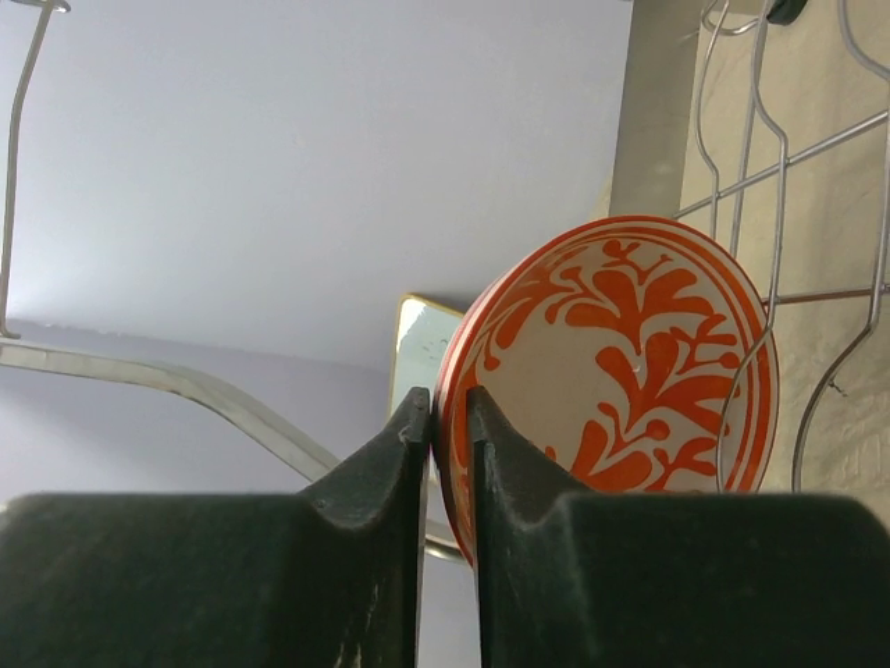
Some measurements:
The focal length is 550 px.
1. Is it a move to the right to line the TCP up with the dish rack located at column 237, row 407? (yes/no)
no
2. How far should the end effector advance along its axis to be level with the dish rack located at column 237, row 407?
about 39 millimetres
